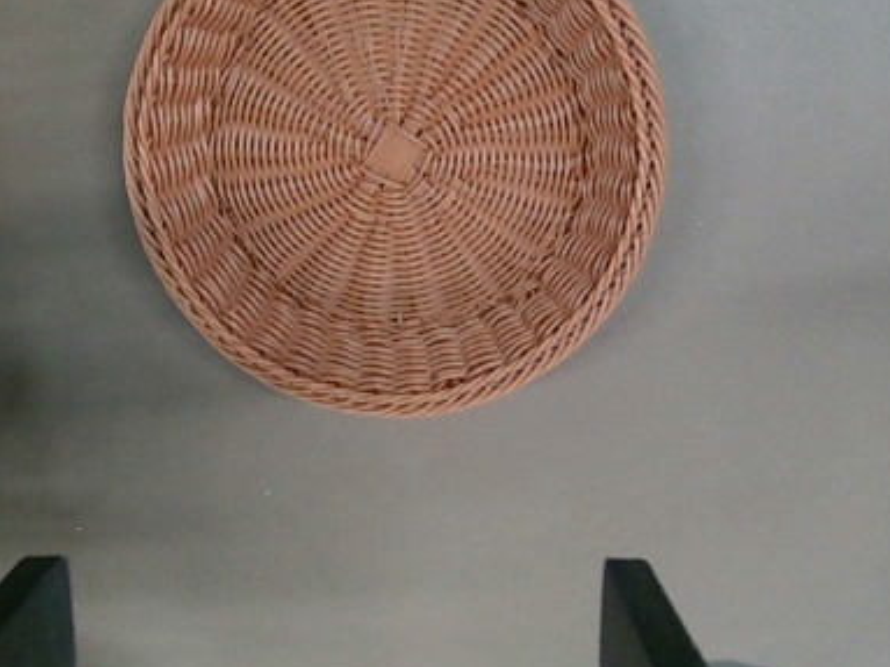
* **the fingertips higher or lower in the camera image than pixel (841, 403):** lower
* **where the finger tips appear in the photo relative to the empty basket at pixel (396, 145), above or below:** below
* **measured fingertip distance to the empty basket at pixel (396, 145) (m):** 0.38
